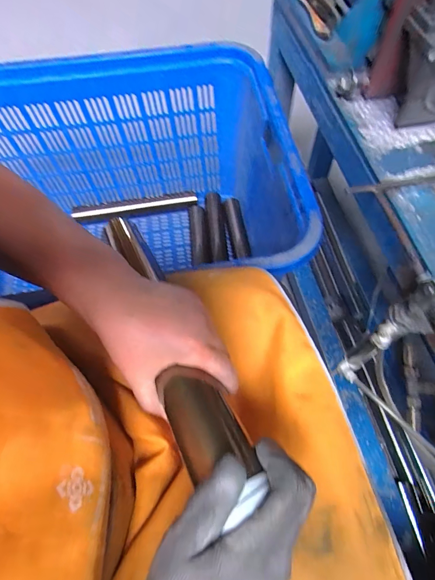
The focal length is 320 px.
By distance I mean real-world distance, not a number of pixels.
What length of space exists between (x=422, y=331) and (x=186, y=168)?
81.9 cm

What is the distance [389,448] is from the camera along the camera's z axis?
0.62 meters

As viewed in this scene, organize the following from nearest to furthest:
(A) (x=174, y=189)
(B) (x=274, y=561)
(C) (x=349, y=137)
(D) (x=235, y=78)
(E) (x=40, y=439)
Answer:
(B) (x=274, y=561) < (E) (x=40, y=439) < (C) (x=349, y=137) < (D) (x=235, y=78) < (A) (x=174, y=189)

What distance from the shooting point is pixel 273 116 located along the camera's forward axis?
65.1cm

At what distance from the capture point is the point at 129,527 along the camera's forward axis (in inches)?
10.51

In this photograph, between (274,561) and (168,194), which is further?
(168,194)

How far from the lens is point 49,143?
87.1 cm

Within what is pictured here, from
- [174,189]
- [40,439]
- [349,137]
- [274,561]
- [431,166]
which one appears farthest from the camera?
[174,189]

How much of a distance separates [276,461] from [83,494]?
129 millimetres

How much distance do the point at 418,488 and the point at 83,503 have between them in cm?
68.7

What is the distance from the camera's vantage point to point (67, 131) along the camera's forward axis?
33.37 inches

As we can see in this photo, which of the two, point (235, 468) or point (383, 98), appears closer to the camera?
point (235, 468)

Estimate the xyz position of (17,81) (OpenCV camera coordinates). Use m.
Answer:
(-0.423, -0.441, 0.766)

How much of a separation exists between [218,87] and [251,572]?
2.922 feet

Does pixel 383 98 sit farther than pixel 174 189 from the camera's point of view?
No

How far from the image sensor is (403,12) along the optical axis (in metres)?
0.39

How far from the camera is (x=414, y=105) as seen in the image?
400mm

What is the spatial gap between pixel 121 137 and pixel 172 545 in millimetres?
912

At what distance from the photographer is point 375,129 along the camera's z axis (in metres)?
0.43

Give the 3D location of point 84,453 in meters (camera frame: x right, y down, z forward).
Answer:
(-0.091, 0.114, 0.220)

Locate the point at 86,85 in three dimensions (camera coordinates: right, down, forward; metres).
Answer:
(-0.283, -0.446, 0.774)

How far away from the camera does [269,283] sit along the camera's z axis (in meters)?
0.37

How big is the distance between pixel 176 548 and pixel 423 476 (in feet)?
2.19
